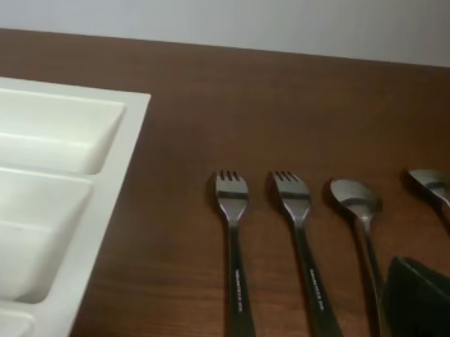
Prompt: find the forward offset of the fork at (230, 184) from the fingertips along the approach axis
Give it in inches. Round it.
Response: 9

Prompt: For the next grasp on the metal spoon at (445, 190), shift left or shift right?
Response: right

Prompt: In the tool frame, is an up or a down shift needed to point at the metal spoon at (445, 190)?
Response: down

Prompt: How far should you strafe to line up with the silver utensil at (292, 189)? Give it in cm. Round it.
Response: right by 9

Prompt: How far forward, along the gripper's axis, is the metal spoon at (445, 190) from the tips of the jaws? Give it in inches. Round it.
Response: 9

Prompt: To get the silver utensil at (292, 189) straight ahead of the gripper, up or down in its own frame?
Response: down

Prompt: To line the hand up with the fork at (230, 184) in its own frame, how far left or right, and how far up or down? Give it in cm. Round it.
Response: right by 4, then down by 12

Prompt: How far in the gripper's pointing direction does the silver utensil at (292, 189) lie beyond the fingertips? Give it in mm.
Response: 228

